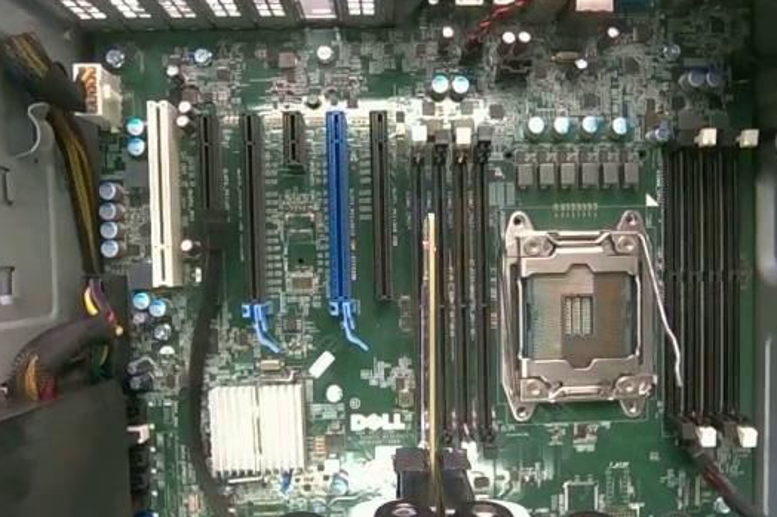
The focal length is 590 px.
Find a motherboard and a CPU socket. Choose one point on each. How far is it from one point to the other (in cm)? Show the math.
Motherboard: at (485, 258), depth: about 28.5 cm
CPU socket: at (577, 295), depth: about 28.6 cm
Difference in the image plane: about 4.9 cm
Depth difference = 28.6 - 28.5 = 0.1 cm
Straight-line distance = sqrt(difference in the image plane^2 + depth difference^2) = sqrt(4.9^2 + 0.1^2) = 4.9 cm
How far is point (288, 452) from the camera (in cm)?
28.1
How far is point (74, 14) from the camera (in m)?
0.257
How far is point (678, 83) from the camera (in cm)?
28.7
